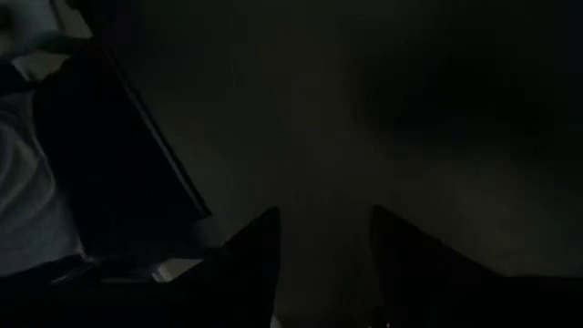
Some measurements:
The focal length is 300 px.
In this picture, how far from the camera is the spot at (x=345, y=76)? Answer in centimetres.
15.0 centimetres
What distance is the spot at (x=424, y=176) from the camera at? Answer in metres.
0.150 metres
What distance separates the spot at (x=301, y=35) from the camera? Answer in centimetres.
15.2 centimetres
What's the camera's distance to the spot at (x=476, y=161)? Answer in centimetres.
13.6 centimetres
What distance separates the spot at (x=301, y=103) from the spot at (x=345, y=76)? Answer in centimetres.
3.0 centimetres
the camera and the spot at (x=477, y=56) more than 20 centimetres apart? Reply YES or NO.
NO
